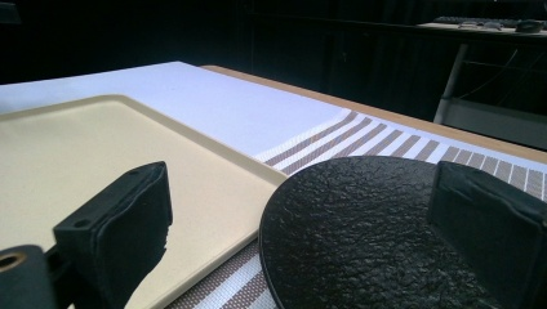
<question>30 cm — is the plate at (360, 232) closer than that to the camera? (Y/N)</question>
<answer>Y</answer>
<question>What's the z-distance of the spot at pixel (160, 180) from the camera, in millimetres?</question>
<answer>around 81 mm</answer>
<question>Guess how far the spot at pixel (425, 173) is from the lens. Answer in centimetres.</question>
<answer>around 25 cm</answer>
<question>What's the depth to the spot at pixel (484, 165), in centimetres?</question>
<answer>around 31 cm</answer>
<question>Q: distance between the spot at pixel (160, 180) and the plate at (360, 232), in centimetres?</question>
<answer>around 16 cm</answer>
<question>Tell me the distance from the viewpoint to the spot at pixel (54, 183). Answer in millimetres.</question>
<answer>around 247 mm</answer>
